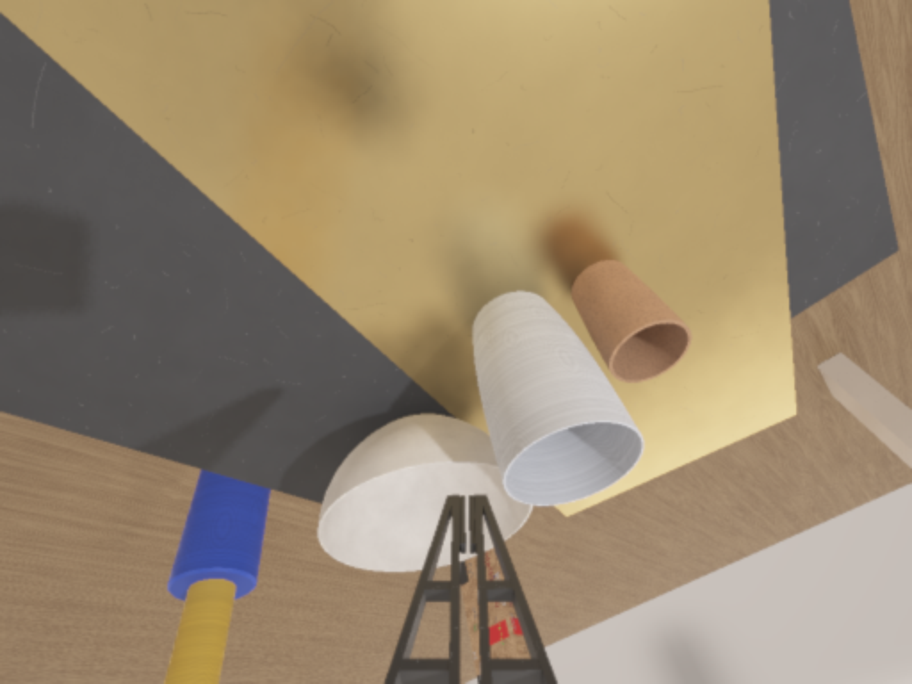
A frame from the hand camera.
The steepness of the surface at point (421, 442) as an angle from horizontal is 76°.
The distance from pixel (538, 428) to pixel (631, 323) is 9 centimetres.
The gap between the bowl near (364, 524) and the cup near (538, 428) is 2 centimetres.
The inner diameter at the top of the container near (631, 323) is 5 centimetres.
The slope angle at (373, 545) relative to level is 76°.
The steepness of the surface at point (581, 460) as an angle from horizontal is 89°.
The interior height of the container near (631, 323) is 7 centimetres.
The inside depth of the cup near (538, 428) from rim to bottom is 12 centimetres.
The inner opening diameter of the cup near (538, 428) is 8 centimetres.
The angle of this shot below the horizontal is 47°.
